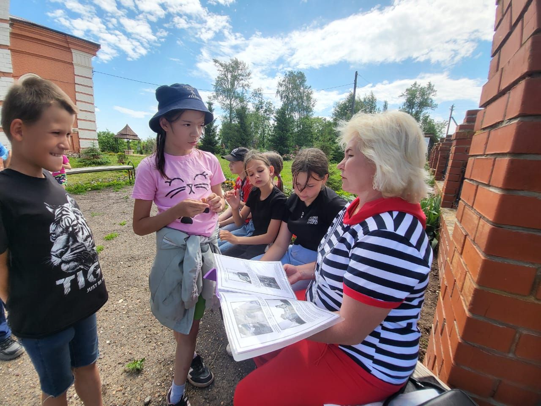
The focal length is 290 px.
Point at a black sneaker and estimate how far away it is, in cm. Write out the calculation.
Position in the image: (199, 373)
Edges: (194, 357), (204, 387)
Apparent size = sqrt((204 - 194)^2 + (387 - 357)^2) = 32 px
Physical size ≈ 16.1 cm
Depth = focal length * physical size / apparent size = 290 * 16.1 / 32 = 145.9 cm
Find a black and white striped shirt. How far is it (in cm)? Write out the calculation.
Position in the image: (378, 283)
Edges: (367, 218), (394, 384)
Apparent size = sqrt((394 - 367)^2 + (384 - 218)^2) = 168 px
Physical size ≈ 52.8 cm
Depth = focal length * physical size / apparent size = 290 * 52.8 / 168 = 91.1 cm
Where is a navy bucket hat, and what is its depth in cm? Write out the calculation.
Position in the image: (178, 102)
Edges: (158, 105), (201, 100)
Apparent size = sqrt((201 - 158)^2 + (105 - 100)^2) = 43 px
Physical size ≈ 19.1 cm
Depth = focal length * physical size / apparent size = 290 * 19.1 / 43 = 128.8 cm
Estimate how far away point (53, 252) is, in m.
1.052
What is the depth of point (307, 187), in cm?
153.2
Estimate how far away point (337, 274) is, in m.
0.997
